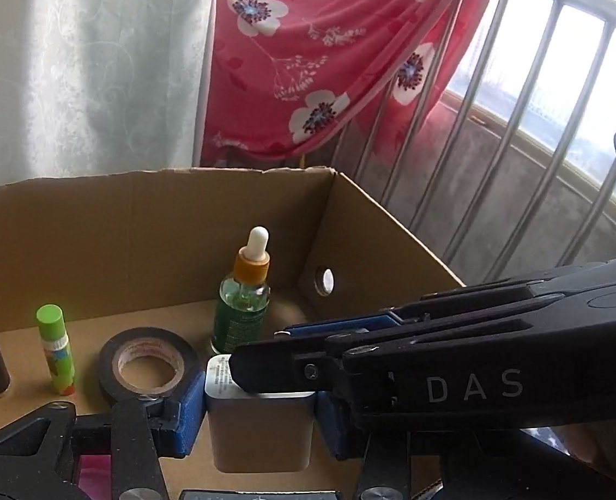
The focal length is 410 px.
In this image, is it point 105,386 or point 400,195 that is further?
point 400,195

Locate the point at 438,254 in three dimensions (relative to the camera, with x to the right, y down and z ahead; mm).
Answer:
(382, 9, 1157)

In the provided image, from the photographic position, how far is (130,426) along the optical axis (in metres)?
0.081

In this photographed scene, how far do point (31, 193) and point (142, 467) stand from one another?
188 mm

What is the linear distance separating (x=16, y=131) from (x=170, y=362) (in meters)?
0.682

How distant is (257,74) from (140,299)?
1091mm

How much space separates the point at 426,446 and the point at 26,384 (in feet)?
0.765

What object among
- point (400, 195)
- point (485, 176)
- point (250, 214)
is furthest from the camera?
point (400, 195)

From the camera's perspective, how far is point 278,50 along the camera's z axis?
1.160m

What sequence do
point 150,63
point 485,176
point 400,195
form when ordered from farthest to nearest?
point 400,195, point 485,176, point 150,63

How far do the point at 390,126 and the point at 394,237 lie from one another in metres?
1.060

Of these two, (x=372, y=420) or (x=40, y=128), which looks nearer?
(x=372, y=420)

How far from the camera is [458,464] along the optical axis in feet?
0.225

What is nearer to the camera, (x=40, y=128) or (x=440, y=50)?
(x=40, y=128)

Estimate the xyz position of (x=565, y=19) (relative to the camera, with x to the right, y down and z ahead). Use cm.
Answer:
(61.9, -55.0, 70.6)

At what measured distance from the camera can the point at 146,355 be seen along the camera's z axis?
24.2 centimetres

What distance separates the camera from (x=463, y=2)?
0.916 meters

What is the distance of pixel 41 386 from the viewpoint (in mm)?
201

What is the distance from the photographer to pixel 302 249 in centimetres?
32.7

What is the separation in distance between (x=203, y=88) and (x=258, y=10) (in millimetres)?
380

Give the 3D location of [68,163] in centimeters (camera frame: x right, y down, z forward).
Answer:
(-54.9, -21.3, 82.2)

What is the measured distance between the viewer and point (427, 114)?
1.130 meters

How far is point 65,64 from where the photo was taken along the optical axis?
2.220 ft
